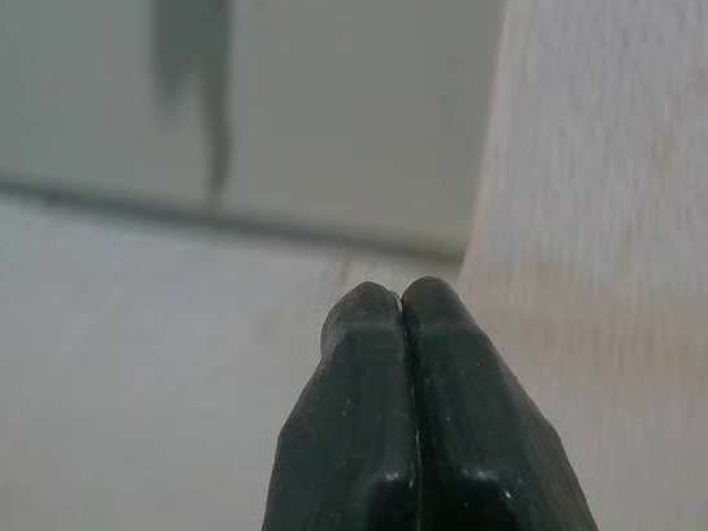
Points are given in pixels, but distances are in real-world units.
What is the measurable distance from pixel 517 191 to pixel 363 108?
47 mm

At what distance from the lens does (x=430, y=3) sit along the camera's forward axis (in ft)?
0.43

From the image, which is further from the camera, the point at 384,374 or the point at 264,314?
the point at 264,314

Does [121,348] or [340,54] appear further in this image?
[121,348]

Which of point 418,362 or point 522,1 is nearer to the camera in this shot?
point 418,362

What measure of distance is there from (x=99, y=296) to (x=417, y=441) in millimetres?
179

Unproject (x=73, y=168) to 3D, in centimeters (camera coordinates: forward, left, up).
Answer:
(18.4, 9.8, 3.4)

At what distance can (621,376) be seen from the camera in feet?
0.51

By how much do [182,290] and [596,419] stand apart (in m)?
0.15

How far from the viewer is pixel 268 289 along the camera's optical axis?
0.18 metres

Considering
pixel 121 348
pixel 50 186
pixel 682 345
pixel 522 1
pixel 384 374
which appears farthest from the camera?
pixel 121 348

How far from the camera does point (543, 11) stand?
0.12 meters

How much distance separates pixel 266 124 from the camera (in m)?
0.15

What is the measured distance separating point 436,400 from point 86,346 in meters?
0.20

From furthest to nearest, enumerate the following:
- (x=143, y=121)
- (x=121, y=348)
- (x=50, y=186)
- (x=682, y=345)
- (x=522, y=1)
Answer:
(x=121, y=348)
(x=50, y=186)
(x=143, y=121)
(x=682, y=345)
(x=522, y=1)

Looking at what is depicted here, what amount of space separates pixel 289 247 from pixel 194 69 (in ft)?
0.19

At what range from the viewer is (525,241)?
0.483ft

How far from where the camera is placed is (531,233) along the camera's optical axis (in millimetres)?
146

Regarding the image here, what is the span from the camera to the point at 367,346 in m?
0.07

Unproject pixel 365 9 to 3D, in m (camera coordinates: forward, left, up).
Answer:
(0.134, -0.003, 0.064)

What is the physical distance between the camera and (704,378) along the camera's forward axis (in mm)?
148

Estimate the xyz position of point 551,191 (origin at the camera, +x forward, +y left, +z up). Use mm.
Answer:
(140, -52, 19)

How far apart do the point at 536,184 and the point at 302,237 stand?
7.1cm
